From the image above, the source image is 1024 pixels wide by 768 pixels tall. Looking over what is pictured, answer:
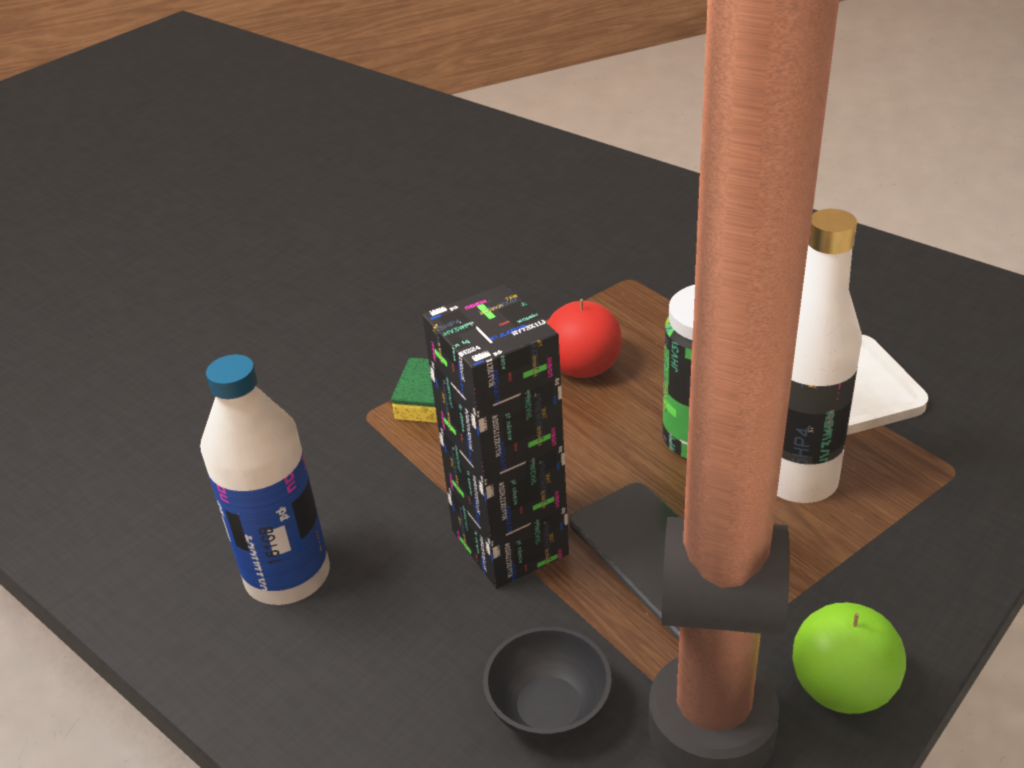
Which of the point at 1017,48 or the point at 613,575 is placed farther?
the point at 1017,48

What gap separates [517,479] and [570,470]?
15.1cm

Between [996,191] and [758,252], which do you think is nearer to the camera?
[758,252]

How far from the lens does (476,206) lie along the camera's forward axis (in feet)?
4.077

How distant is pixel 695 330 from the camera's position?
1.616 ft

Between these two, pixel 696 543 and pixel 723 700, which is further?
pixel 723 700

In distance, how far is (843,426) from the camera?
32.14 inches

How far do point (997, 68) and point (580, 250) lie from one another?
2467 mm

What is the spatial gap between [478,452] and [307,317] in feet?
1.385

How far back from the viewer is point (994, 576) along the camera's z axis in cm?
78.6

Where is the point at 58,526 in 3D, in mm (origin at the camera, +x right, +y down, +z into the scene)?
(-361, 113, 886)

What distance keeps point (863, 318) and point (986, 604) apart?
1.118 feet

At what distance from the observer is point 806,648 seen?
689 millimetres

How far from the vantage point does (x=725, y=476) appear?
0.528 metres

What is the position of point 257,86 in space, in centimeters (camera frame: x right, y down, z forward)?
(-35.2, -41.2, 154.3)

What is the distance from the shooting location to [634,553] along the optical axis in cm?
81.3

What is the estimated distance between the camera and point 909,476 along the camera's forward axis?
86.8 centimetres
